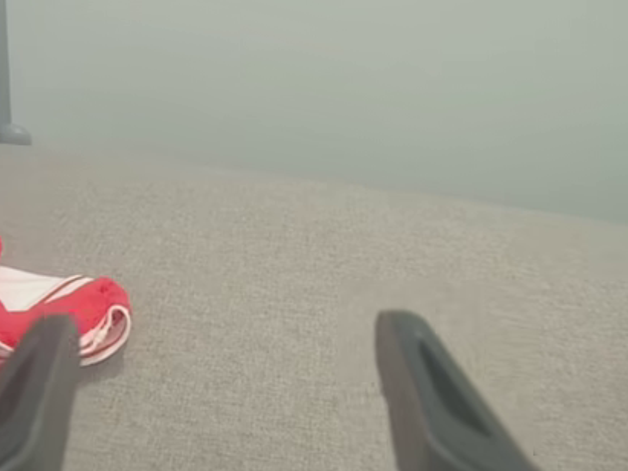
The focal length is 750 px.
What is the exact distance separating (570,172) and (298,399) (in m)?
0.631

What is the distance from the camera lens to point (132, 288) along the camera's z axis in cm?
37.6

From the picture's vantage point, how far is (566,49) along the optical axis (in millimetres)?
806

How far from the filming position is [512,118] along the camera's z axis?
2.762 feet

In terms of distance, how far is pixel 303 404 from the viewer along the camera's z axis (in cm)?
31.9

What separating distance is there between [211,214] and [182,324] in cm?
12.7

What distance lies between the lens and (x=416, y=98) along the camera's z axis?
837 millimetres

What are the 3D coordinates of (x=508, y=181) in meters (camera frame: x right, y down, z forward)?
(0.215, -0.059, 0.874)

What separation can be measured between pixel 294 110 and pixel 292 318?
1.672ft

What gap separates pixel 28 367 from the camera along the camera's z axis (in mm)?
89

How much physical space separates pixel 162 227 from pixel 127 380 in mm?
143

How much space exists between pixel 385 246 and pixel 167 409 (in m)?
0.194

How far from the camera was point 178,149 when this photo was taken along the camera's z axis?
87.7 centimetres

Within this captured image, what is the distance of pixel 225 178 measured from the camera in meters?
0.536

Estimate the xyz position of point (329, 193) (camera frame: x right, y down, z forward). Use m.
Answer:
(0.010, -0.028, 0.527)

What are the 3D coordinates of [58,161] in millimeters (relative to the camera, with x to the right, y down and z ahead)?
(-184, -53, 534)

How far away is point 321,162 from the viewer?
0.873 m
